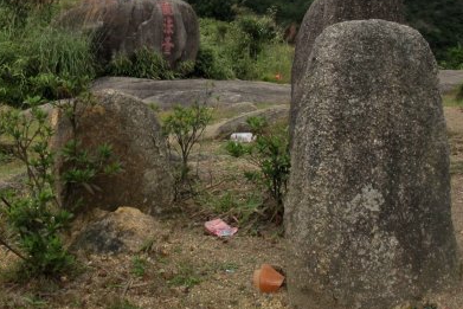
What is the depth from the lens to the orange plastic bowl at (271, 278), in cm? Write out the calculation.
Opposite edges: (253, 278), (285, 278)
True size across the view ≈ 15.8 cm
Apparent size = 285 − 253 = 32 px
Focal length ≈ 730 px
Distance from the camera = focal length × true size ÷ apparent size = 730 × 15.8 ÷ 32 = 360.4 cm
